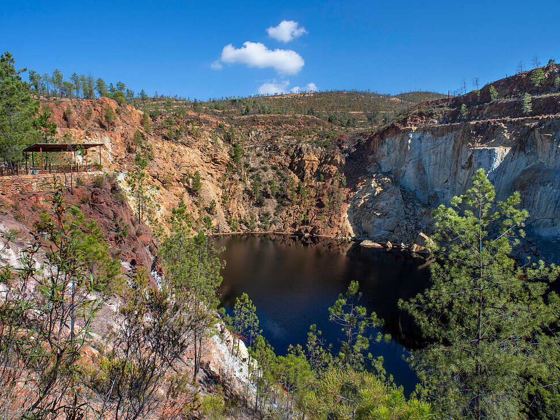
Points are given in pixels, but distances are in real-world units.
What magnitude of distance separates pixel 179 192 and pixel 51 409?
155ft

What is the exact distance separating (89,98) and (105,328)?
5775cm

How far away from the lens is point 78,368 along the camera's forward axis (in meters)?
7.46

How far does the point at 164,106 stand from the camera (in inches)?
2811

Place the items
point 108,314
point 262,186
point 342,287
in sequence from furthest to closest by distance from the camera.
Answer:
point 262,186
point 342,287
point 108,314

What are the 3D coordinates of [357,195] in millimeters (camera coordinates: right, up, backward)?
(13757, 2546, -54050)

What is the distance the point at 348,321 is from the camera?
13537mm

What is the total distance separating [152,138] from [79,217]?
39.5 m

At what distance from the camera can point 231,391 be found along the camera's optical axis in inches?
599

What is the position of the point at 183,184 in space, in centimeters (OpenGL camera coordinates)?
(-1574, 410, -4957)

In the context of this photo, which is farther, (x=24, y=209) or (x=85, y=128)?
(x=85, y=128)

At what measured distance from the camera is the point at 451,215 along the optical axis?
359 inches

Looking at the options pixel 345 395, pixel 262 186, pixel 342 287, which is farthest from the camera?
pixel 262 186

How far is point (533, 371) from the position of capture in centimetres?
796

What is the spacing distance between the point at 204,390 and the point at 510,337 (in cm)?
1179

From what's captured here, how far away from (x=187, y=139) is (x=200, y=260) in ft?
130

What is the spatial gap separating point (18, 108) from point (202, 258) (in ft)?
49.3

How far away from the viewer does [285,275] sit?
32909 mm

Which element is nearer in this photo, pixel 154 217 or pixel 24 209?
pixel 24 209

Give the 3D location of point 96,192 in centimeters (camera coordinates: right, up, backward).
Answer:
(-1146, 111, -1900)

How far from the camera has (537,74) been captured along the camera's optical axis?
41170 millimetres

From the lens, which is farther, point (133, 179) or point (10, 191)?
point (133, 179)

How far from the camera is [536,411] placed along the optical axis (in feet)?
40.7
